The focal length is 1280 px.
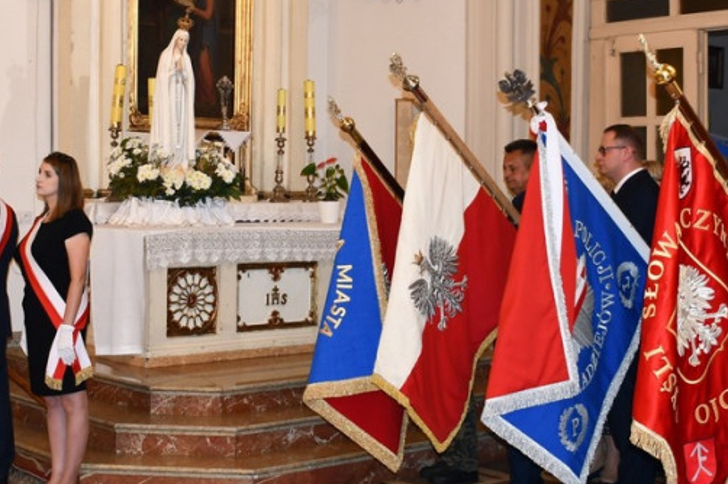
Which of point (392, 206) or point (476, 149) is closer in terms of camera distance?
point (392, 206)

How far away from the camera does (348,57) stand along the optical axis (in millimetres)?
9470

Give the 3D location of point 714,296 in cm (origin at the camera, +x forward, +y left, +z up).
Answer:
(478, -128, -20)

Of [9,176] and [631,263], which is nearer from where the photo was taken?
[631,263]

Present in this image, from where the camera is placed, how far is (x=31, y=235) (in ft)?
18.4

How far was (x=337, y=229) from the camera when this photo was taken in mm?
8249

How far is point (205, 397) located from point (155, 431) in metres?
0.44

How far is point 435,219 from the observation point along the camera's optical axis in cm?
588

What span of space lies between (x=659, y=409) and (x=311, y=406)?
1.81 metres

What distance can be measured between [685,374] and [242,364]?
3.35 metres

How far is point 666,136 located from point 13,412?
4253mm

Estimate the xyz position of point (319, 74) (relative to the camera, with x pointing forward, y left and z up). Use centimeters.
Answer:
(960, 34, 127)

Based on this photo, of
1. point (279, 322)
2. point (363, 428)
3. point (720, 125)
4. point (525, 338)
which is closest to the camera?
point (525, 338)

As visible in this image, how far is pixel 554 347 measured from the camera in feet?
16.9

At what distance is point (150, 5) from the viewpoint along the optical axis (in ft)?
28.1

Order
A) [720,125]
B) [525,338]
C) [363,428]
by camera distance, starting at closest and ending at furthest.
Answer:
[525,338]
[363,428]
[720,125]

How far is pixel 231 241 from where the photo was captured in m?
7.58

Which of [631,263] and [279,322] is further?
[279,322]

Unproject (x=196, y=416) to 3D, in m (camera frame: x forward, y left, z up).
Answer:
(6.69, 0.88, -0.92)

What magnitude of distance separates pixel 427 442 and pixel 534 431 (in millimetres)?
1769

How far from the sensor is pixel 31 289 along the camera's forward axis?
563 centimetres

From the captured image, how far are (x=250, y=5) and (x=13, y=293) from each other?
2653 mm

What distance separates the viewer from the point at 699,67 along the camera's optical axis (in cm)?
801
